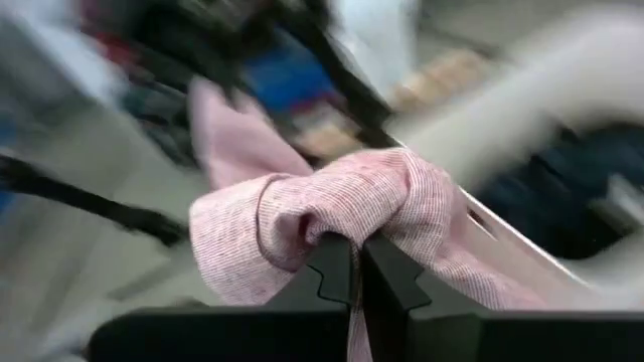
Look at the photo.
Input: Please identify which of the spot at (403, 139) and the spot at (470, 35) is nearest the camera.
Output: Measured from the camera, the closer of the spot at (403, 139) and the spot at (470, 35) is the spot at (403, 139).
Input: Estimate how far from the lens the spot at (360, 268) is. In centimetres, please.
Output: From the viewpoint of this photo, the spot at (360, 268) is 9.2 cm away.
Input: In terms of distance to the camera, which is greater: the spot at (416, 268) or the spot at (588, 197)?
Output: Given the spot at (416, 268) and the spot at (588, 197), the farther one from the lens is the spot at (588, 197).
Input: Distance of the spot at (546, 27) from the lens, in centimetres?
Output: Along the camera's viewing axis, the spot at (546, 27) is 223.9 cm out.
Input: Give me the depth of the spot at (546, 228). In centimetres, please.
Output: The spot at (546, 228) sits 42.5 cm from the camera.
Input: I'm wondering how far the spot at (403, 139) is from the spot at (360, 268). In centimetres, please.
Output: Between the spot at (360, 268) and the spot at (403, 139), the distance is 41.4 cm.
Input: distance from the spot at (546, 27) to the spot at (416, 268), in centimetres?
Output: The distance of the spot at (546, 27) from the spot at (416, 268) is about 286.6 cm.
